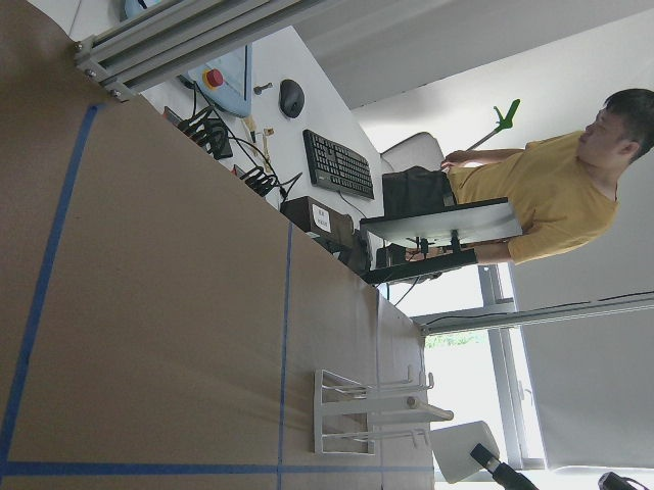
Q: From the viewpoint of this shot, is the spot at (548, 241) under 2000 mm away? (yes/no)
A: Yes
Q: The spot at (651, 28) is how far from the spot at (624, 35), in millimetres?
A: Roughly 100 mm
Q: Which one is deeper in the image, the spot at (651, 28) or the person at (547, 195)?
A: The spot at (651, 28)
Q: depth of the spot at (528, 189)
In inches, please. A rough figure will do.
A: Roughly 63 in
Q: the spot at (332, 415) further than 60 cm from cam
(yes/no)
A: Yes
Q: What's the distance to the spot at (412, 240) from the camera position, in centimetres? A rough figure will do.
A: Roughly 125 cm
